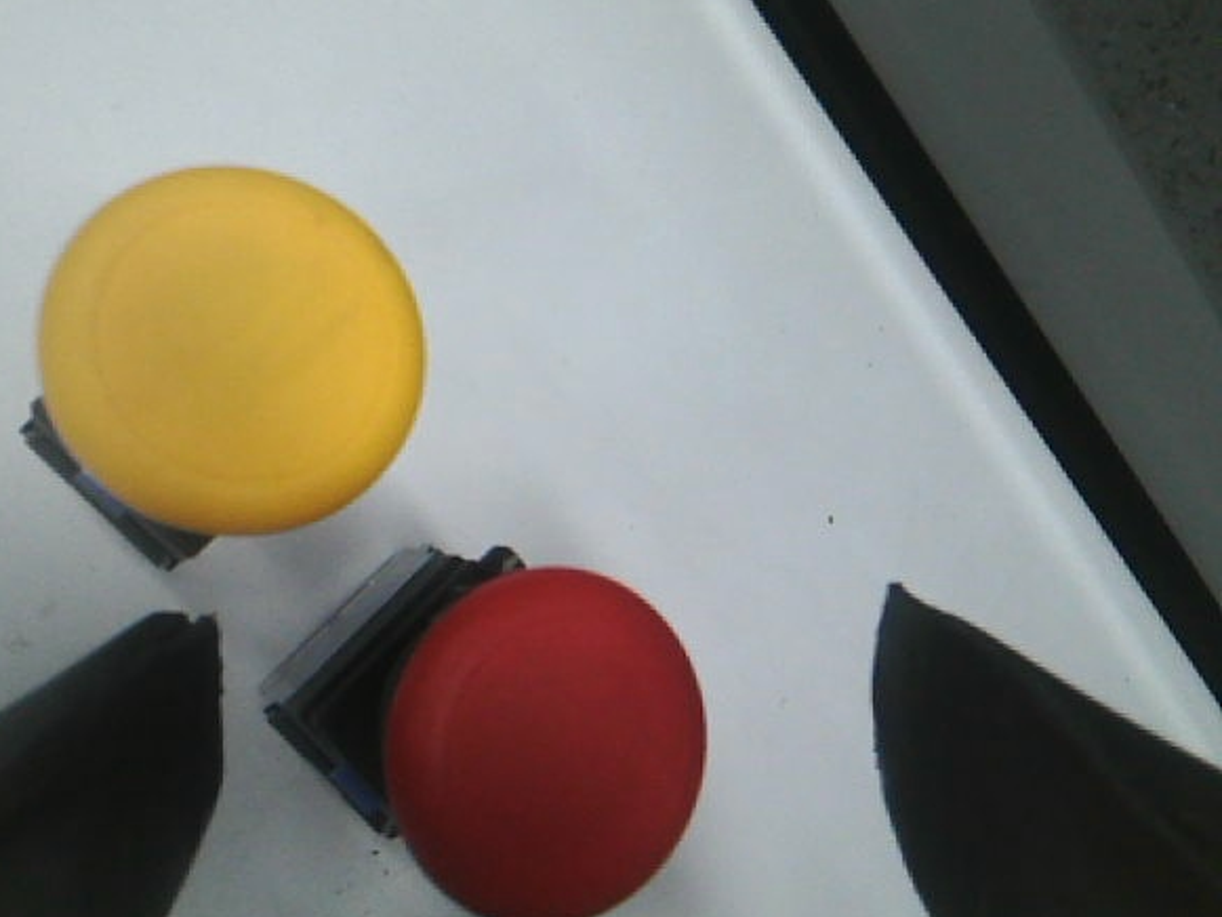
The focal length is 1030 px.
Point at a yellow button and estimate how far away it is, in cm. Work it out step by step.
Location: (234, 329)
Edge pixels: (41, 351), (423, 351)
Apparent size = 423 - 41 = 382 px
Real size: about 3.7 cm
Depth = focal length * real size / apparent size = 1030 * 3.7 / 382 = 10.0 cm
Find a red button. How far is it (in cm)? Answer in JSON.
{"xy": [545, 714], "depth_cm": 11.4}
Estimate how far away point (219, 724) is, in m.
0.12
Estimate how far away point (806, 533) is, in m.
0.22
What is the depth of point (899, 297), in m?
0.24
